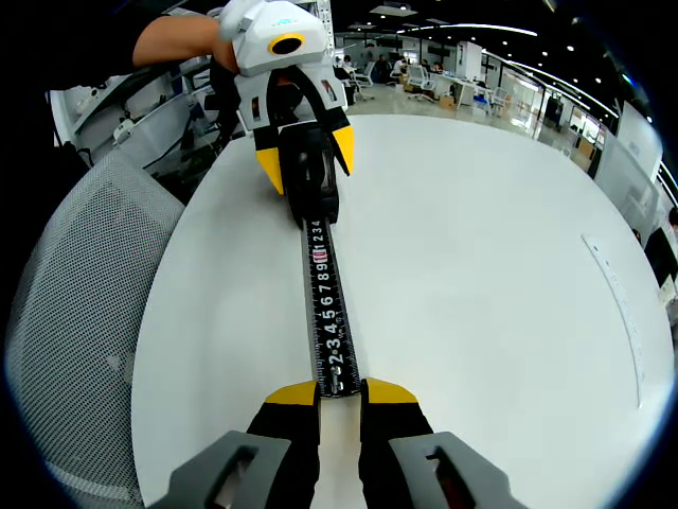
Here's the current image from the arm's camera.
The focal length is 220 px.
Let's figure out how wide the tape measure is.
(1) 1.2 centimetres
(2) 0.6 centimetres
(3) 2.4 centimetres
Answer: 3
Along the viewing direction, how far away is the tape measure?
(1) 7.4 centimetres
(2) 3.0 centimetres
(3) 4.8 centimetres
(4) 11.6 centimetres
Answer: 4
